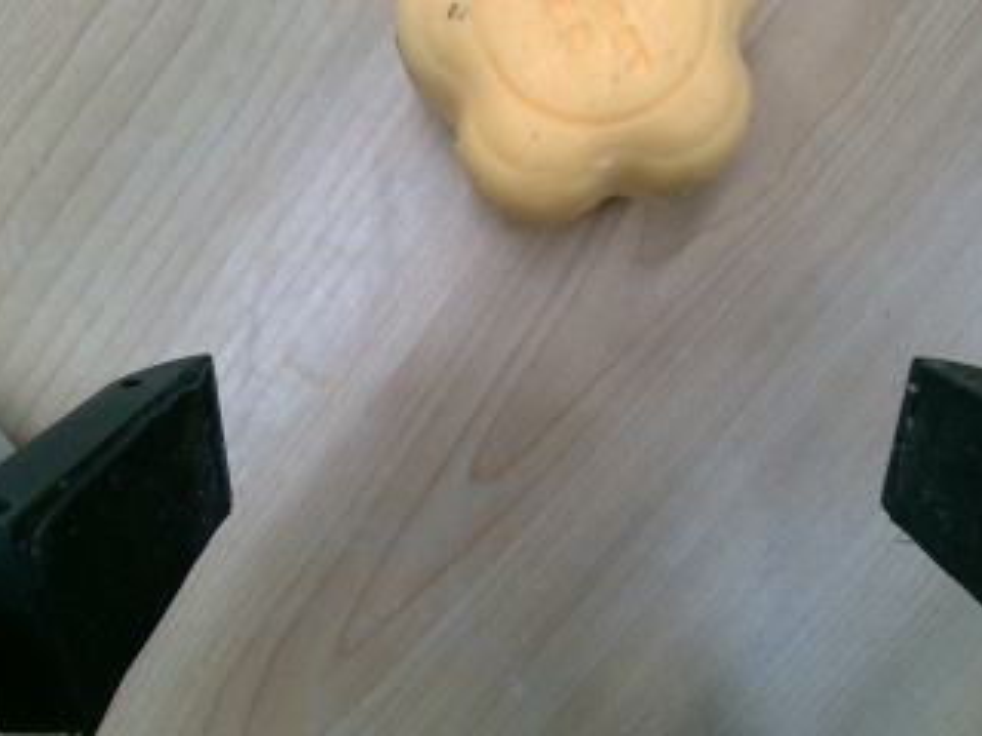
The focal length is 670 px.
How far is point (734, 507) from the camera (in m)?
0.143
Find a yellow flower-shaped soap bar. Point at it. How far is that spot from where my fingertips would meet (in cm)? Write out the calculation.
Where the fingertips would meet: pixel (544, 380), depth ≈ 11.2 cm
Yellow flower-shaped soap bar: pixel (590, 90), depth ≈ 10.6 cm
Forward = object depth − fingertip depth = 10.6 − 11.2 = -0.6 cm
Right of the fingertips ≈ 0.7 cm
Down from the fingertips ≈ -4.7 cm
Distance = √(forward² + right² + down²) = √((-0.6)² + 0.7² + (-4.7)²) = 4.8 cm
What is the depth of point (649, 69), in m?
0.106
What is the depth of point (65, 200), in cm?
14.6
